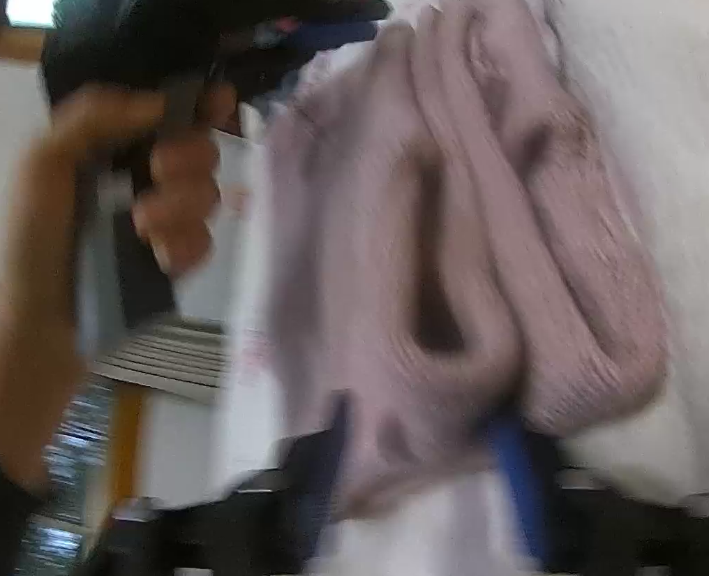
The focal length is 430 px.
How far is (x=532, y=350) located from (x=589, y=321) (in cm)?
1.6

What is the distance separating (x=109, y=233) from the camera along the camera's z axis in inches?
6.41

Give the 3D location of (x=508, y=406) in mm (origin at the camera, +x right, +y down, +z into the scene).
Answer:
(38, 30, 100)

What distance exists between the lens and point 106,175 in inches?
6.46

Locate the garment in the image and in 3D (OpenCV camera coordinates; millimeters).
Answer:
[470,205], at (34, -24, 122)

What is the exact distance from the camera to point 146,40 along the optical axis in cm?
14.9

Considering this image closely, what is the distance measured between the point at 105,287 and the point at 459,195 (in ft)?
0.472

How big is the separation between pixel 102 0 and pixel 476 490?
245mm

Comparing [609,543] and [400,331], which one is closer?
[609,543]

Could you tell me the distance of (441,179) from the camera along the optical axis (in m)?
0.133

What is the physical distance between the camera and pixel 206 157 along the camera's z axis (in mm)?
184

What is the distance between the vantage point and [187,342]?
5.508 ft

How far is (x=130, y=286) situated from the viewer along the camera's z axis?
16.5cm

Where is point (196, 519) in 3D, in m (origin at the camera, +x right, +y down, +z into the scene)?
(-0.033, 0.045, 0.073)

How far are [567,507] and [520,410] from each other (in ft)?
0.106

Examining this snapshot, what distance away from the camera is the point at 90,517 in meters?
1.329

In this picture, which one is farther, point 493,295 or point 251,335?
point 251,335
